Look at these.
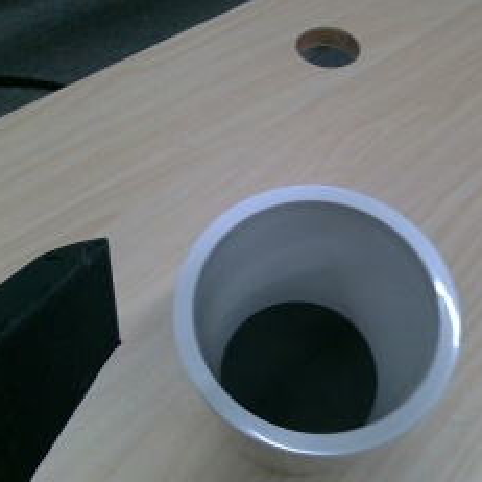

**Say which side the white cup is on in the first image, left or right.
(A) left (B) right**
B

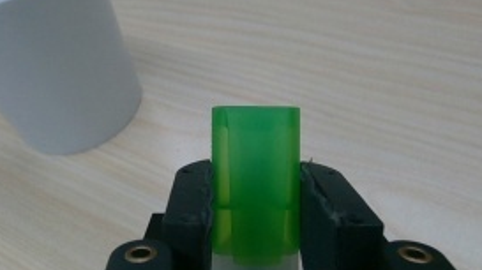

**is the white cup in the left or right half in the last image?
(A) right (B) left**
B

